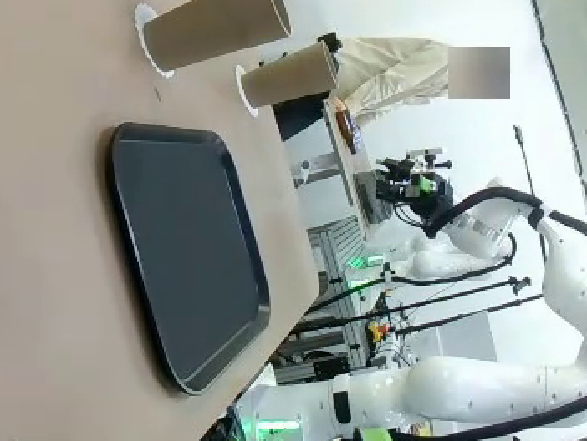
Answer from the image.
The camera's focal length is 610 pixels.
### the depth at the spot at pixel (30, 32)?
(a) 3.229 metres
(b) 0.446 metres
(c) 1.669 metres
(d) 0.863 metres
(b) 0.446 metres

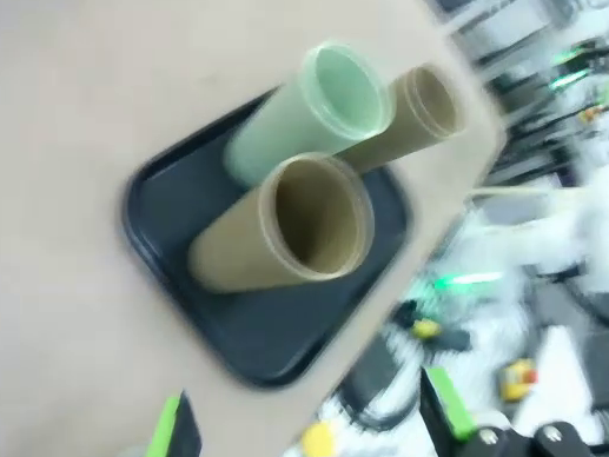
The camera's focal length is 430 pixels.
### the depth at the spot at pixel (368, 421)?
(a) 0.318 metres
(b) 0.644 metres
(b) 0.644 metres

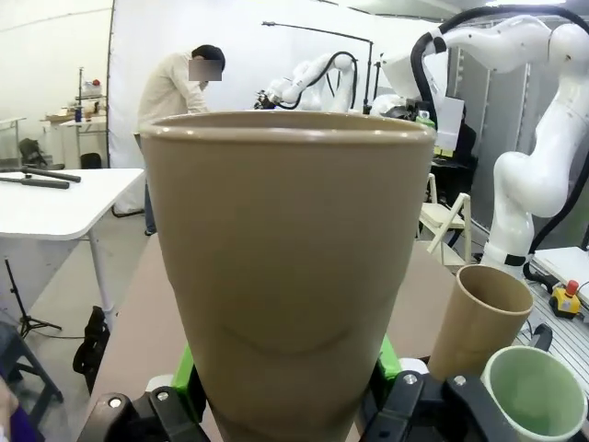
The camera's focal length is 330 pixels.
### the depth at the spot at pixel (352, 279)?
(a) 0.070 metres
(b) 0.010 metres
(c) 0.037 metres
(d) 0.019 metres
(a) 0.070 metres

